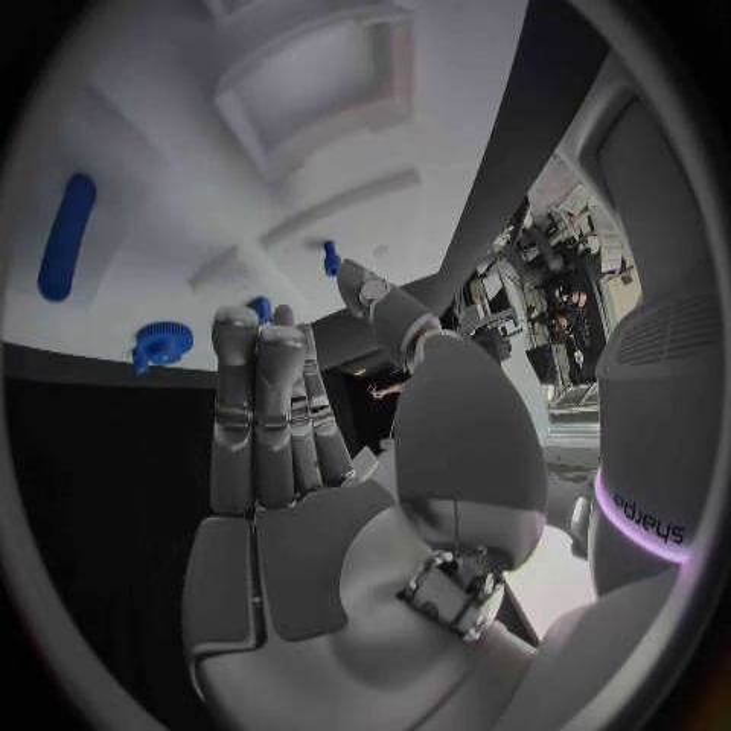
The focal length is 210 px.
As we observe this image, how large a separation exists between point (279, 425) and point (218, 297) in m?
0.136

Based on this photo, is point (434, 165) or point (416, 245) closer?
point (434, 165)

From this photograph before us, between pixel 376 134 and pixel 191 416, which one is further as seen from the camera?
pixel 191 416

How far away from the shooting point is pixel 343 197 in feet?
0.376

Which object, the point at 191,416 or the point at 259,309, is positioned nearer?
the point at 259,309

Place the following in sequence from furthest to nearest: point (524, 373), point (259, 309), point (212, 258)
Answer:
1. point (524, 373)
2. point (259, 309)
3. point (212, 258)

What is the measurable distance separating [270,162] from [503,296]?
1.669 m

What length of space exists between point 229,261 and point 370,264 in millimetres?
133

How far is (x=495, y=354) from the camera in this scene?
1.218 m

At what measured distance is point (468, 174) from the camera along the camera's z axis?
0.121m

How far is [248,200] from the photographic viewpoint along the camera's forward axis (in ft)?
0.301

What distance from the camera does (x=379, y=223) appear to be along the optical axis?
0.147 metres

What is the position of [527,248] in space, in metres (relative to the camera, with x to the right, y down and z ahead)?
(2.247, -1.243, 2.030)

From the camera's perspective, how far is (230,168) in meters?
0.071

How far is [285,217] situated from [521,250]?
314.0cm

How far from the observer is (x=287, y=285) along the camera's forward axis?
0.184m

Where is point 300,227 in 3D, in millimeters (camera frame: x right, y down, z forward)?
(-41, -75, 125)

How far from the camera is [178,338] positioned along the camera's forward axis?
0.523 feet

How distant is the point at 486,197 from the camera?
0.496 ft

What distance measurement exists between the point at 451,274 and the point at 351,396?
280.8 centimetres

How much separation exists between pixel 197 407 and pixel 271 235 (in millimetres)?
883

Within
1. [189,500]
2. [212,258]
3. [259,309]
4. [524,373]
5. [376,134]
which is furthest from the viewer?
[524,373]

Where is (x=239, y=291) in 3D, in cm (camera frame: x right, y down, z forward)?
(-10.8, -5.3, 16.2)
